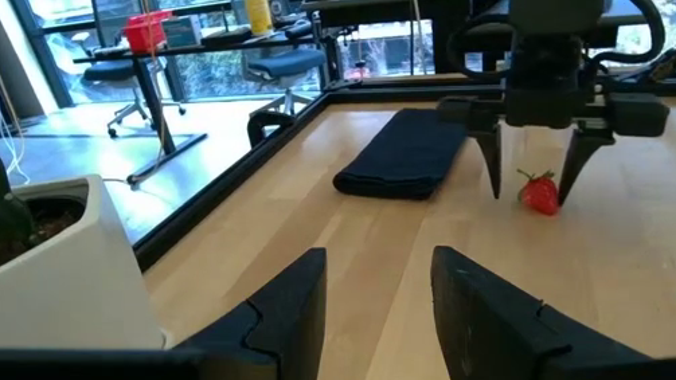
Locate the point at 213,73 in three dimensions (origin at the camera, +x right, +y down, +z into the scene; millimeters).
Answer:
(-1001, -936, 3497)

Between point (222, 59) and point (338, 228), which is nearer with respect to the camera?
point (338, 228)

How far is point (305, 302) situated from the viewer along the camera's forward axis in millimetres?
75

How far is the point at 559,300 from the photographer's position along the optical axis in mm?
307

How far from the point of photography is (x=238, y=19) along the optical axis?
2.403 metres

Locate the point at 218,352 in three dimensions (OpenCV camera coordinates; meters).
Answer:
(-0.016, 0.022, 0.058)

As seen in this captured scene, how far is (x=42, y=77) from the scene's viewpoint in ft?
12.639

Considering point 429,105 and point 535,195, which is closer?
point 535,195

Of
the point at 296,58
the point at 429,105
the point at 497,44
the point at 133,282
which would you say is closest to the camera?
the point at 133,282

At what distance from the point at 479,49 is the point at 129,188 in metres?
2.234

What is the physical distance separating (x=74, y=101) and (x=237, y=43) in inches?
110.85

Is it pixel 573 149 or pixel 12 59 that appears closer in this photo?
pixel 573 149

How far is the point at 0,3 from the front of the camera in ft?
11.637

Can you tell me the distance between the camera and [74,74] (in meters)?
3.841

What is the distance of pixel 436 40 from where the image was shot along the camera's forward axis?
1.010 m

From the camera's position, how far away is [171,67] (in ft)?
11.626

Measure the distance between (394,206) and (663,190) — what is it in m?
0.257

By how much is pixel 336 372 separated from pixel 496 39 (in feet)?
2.806

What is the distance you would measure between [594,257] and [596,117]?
0.117 m

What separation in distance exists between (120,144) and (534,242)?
11.245 feet

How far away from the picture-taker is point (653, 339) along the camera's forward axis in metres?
0.268

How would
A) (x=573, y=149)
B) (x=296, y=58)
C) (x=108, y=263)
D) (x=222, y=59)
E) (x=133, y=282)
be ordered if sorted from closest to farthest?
(x=108, y=263), (x=133, y=282), (x=573, y=149), (x=296, y=58), (x=222, y=59)

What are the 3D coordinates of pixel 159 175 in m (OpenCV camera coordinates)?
(-1.097, -0.090, 2.677)
